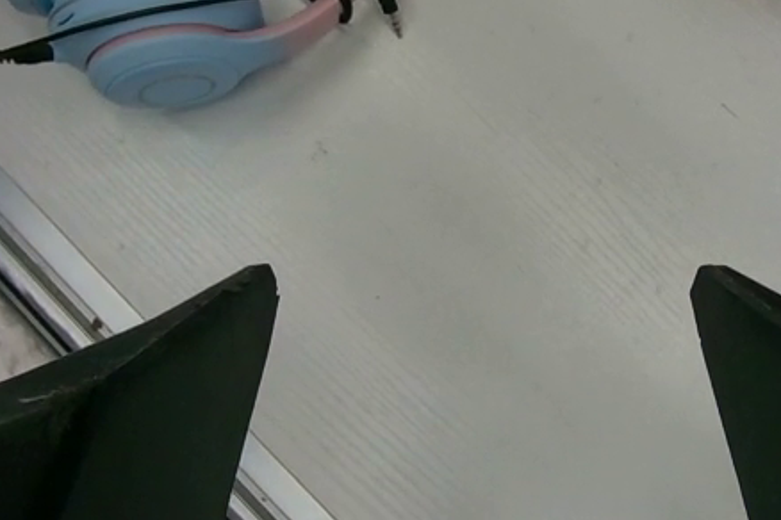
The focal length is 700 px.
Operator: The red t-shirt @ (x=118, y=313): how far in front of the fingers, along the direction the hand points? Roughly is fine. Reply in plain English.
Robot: I can't spot any red t-shirt.
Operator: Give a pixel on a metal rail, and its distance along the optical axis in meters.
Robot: (x=20, y=243), 0.34 metres
